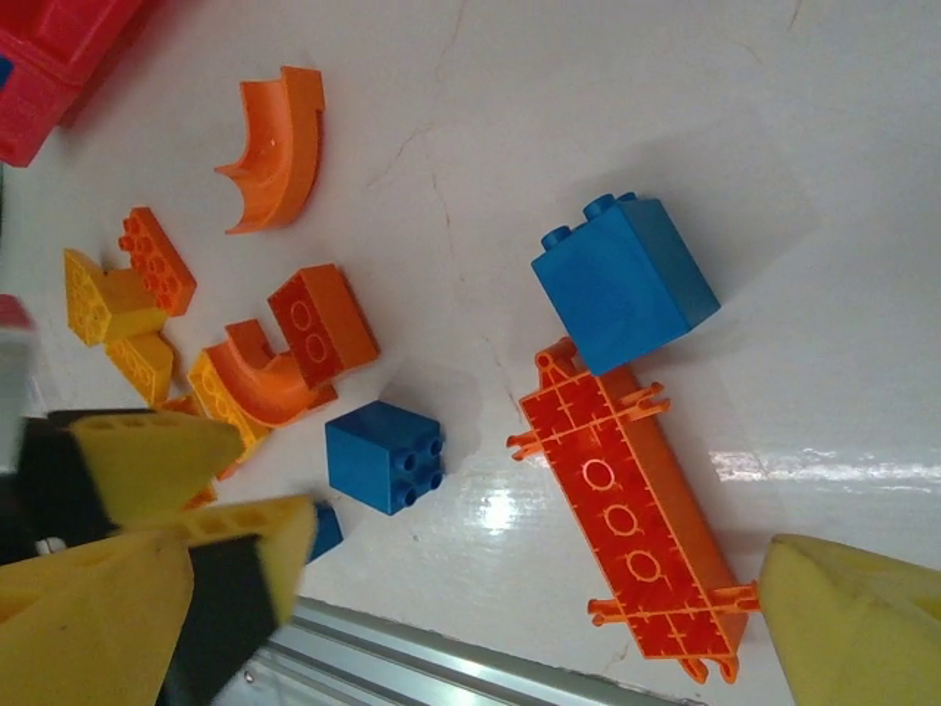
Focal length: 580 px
Input: A lid slides in horizontally and hides the blue block near [622, 280] only after hiding the curved orange brick near [275, 169]. From which side of the image does it enter: right or left?
Output: left
Input: After an up-down flip of the picture, where would the blue block near [622, 280] sit relative to the blue brick near [328, 525]: right or left?
Output: right
Input: Is `depth(the blue brick near [328, 525]) - depth(the blue block near [622, 280])` negative or positive?
Output: positive
Input: By the rule that equal-sized things look smaller with distance, which of two equal-sized objects at these positions would seem largest, the blue brick near [328, 525] or the blue block near [622, 280]?
Output: the blue block
